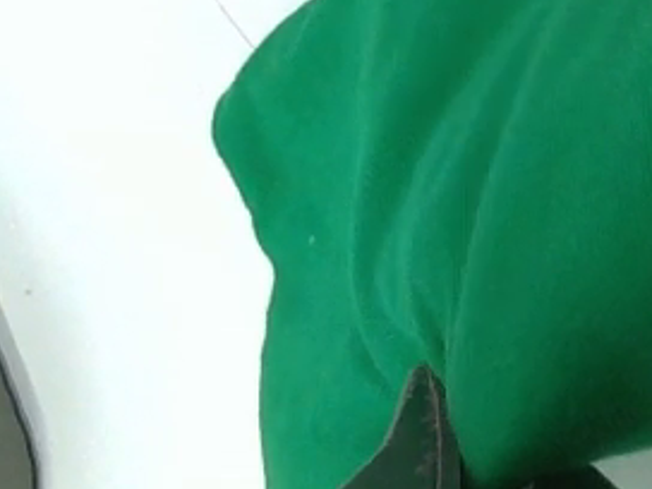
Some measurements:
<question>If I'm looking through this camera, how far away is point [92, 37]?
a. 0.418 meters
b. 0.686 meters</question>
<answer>a.</answer>
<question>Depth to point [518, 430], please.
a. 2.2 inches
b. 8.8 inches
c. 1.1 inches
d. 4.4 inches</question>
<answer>d.</answer>
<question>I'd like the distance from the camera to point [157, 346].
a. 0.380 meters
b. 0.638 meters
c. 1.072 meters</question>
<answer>a.</answer>
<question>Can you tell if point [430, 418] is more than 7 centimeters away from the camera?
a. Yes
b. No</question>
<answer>a.</answer>
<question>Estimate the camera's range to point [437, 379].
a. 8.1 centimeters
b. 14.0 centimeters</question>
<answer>b.</answer>
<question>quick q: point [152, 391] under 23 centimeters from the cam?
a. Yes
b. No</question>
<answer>b.</answer>
